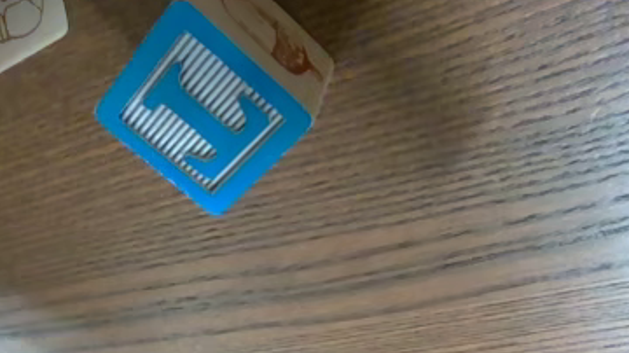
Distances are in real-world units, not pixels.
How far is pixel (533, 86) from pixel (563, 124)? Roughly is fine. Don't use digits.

eleven millimetres

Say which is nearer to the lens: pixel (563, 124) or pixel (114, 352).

pixel (563, 124)

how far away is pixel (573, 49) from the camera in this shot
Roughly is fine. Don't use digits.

one hundred fourteen millimetres

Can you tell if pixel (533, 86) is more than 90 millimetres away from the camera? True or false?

true

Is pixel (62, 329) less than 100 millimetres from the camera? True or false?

false

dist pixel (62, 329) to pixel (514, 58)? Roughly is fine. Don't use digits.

one hundred fifty-seven millimetres

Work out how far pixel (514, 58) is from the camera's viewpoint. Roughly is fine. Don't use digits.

one hundred sixteen millimetres

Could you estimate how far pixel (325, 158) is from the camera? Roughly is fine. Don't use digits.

one hundred thirty-four millimetres

